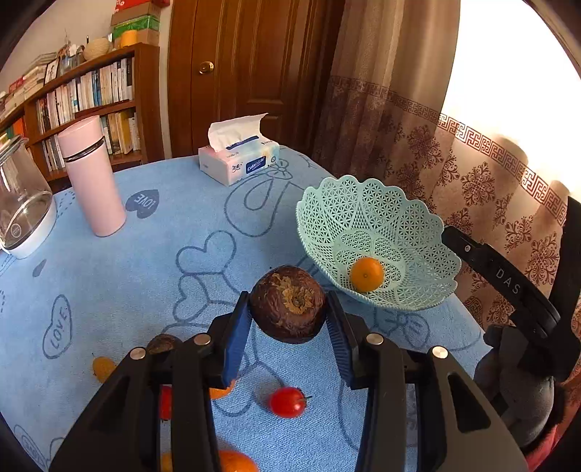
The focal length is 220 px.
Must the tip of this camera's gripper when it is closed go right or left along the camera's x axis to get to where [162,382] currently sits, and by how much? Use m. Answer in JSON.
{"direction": "left", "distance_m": 0.048}

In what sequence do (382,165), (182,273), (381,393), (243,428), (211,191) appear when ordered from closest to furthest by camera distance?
(381,393) → (243,428) → (182,273) → (211,191) → (382,165)

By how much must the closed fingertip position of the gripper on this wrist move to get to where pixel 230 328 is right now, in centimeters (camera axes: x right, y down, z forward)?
(-2.4, 0.3, -4.4)

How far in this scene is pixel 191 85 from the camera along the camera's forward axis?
829 mm

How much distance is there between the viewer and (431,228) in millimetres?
278

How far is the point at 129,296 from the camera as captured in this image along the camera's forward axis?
0.191 metres

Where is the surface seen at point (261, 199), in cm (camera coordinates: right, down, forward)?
(-4.1, -6.2, 33.7)

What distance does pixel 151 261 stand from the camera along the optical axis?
0.746 feet

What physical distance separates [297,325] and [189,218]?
0.245 m

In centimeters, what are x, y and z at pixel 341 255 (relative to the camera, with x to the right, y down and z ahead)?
(6.6, 2.0, 27.4)

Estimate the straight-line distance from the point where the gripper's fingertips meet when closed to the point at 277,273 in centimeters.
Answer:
2.3

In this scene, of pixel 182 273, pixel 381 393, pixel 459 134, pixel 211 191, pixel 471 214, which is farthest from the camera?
pixel 471 214

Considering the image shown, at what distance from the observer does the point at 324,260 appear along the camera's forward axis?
25.7 centimetres

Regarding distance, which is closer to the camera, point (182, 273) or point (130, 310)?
point (130, 310)

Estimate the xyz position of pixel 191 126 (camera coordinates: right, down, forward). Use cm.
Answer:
(-50.6, -58.7, 98.1)

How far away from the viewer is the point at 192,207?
0.305m

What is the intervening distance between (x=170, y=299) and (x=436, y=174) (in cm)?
75.2

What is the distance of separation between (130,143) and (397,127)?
3.837 feet

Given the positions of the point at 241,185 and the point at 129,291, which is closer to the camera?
the point at 129,291

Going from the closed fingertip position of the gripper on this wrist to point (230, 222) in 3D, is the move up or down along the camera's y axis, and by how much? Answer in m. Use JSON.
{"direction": "up", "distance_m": 0.058}

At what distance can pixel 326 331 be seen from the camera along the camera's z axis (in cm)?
20.3

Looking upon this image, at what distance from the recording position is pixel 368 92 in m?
0.652

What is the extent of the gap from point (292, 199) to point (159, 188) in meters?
0.230

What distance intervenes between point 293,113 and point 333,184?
3.146ft

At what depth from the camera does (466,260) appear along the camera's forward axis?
0.137 metres

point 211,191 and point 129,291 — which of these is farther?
point 211,191

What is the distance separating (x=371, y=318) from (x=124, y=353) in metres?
0.254
